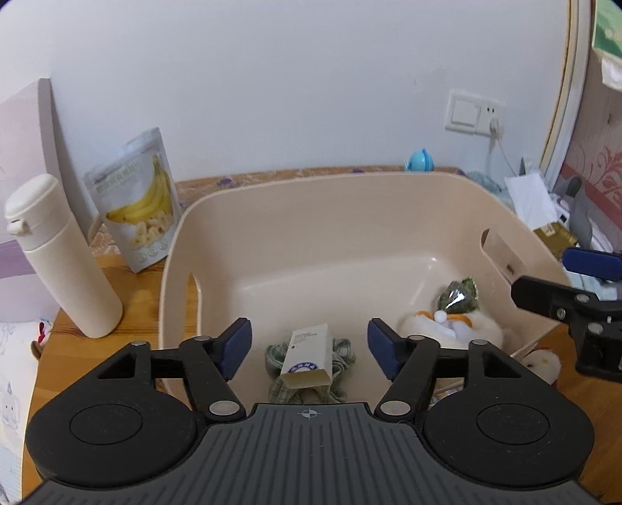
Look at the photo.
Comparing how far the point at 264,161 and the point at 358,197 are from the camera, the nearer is the point at 358,197.
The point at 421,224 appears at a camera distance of 0.310 meters.
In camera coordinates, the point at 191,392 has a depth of 0.066 meters.
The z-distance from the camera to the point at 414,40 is 0.388 meters.
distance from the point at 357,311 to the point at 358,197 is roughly 0.112 meters
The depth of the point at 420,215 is 0.303 meters.
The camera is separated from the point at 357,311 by 0.285 meters.
